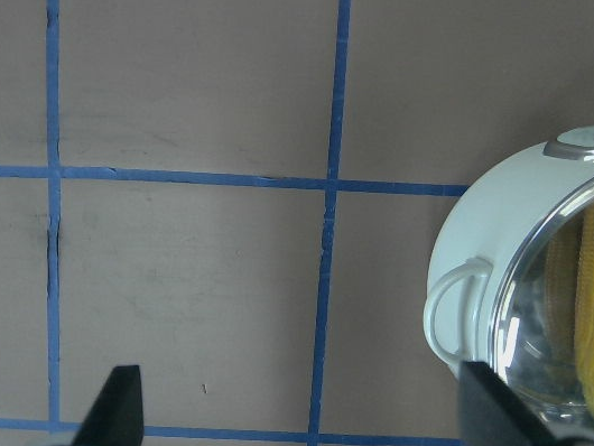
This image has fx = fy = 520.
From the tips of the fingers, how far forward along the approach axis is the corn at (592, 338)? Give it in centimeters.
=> About 22.8 cm
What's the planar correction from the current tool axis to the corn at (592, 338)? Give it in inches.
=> Right by 9.7 in, then down by 3.2 in
